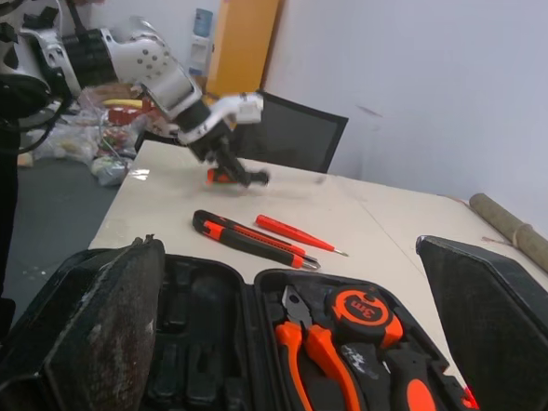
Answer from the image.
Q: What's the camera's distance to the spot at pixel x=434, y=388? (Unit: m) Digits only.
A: 0.245
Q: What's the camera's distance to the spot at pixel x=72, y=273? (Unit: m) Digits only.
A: 0.066
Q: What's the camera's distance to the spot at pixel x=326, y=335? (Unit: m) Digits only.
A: 0.267
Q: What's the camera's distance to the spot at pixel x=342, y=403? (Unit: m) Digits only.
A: 0.220
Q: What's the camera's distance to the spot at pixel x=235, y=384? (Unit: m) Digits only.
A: 0.214
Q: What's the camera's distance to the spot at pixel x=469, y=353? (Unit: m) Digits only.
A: 0.075
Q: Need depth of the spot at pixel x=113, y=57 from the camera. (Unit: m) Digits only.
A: 0.383
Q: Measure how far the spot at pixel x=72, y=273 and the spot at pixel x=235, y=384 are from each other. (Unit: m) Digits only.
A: 0.176
